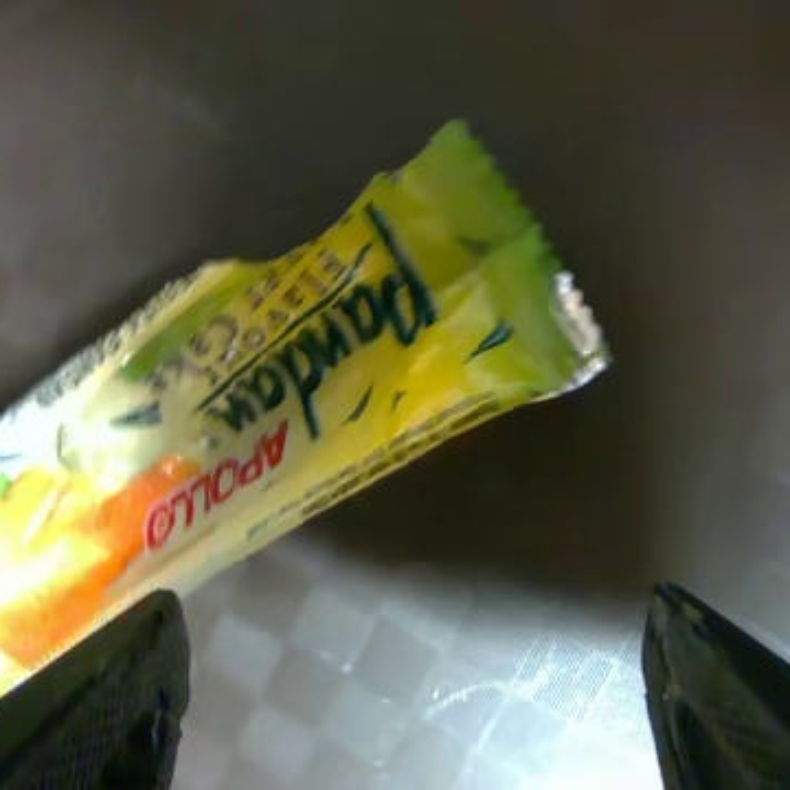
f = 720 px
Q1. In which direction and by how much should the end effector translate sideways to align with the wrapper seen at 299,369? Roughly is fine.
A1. 15 mm left

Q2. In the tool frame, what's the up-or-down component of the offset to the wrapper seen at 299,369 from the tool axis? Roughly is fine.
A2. 32 mm up

